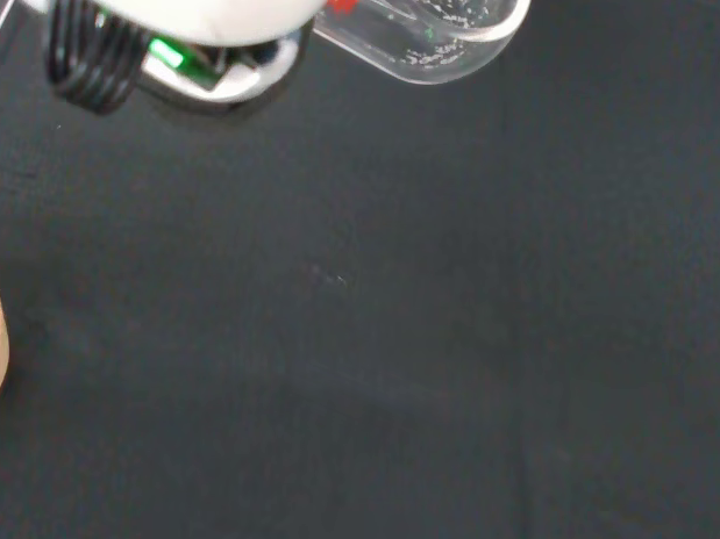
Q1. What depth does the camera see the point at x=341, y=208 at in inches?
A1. Its depth is about 15.0 inches.

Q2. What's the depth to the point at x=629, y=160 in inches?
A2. 18.8 inches.

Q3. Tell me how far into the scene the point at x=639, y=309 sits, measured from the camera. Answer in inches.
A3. Roughly 16.4 inches.

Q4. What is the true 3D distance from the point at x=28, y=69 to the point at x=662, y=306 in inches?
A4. The distance is about 14.6 inches.

